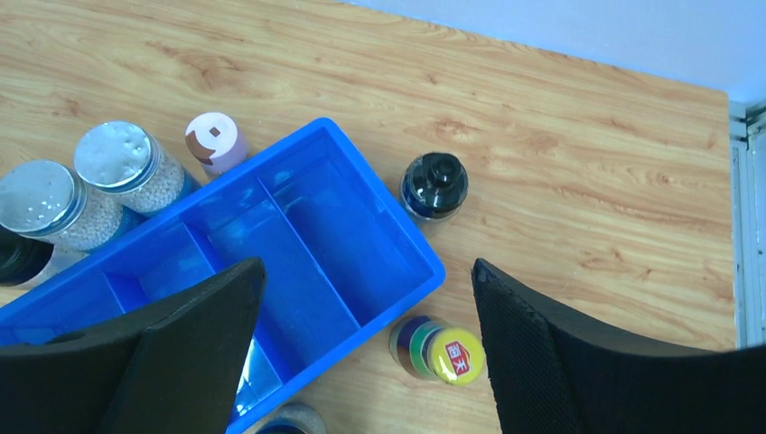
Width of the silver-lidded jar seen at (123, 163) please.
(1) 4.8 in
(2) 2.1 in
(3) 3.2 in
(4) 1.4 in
(2)

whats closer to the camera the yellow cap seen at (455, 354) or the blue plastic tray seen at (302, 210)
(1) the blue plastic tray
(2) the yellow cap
(2)

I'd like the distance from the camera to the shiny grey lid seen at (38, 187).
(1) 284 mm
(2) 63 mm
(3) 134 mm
(1)

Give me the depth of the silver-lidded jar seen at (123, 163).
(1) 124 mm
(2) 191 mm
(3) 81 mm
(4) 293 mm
(4)

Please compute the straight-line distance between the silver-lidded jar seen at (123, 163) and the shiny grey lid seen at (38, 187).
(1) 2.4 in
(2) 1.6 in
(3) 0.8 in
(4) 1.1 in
(1)

